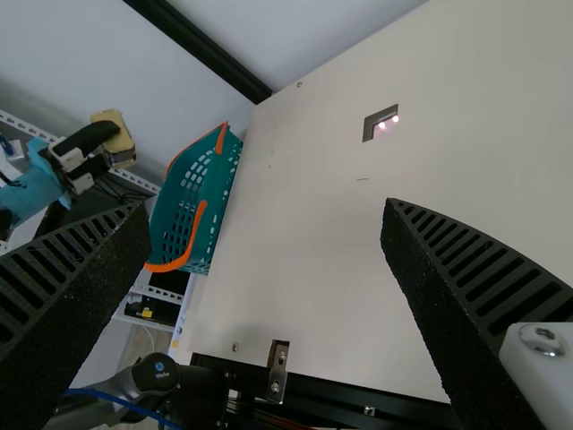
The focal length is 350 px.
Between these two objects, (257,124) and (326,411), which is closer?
(326,411)

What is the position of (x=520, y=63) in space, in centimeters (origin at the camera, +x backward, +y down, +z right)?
(-42.2, -18.4, 28.3)

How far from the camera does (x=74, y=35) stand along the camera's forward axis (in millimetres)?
868

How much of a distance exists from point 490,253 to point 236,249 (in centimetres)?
64.4

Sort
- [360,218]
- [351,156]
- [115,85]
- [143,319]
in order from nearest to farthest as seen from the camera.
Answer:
[360,218], [351,156], [115,85], [143,319]

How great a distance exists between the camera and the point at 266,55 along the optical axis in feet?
2.688

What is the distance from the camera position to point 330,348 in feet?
1.490

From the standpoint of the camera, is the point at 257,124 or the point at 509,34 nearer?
the point at 509,34

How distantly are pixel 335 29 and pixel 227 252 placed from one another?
20.17 inches

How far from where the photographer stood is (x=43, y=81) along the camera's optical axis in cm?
105.8

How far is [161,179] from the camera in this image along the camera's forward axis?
4.973 ft

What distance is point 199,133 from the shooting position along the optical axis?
116.5cm

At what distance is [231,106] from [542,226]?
2.784 ft

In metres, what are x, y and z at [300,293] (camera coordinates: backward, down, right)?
(-0.534, 0.119, 0.020)

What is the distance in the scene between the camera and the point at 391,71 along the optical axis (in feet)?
1.920

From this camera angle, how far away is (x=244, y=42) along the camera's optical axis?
796 millimetres

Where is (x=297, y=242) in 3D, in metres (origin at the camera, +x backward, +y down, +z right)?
(-0.583, 0.046, 0.017)

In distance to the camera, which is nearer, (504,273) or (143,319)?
(504,273)

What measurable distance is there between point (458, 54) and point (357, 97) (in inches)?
6.90

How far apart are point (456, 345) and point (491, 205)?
35.9 centimetres

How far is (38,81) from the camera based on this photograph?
1.063 metres

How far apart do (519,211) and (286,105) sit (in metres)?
0.552

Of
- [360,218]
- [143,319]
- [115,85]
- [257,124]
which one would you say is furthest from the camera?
[143,319]
